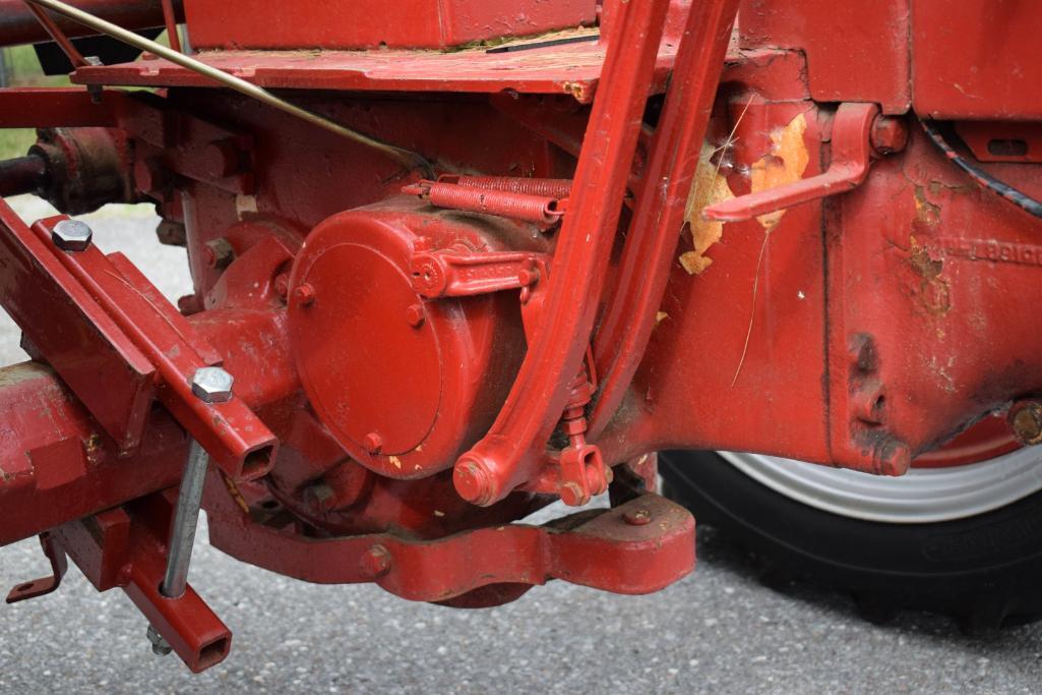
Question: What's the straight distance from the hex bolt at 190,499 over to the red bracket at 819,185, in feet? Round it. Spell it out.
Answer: two feet

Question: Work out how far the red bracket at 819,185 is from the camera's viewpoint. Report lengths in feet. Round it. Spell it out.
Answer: five feet

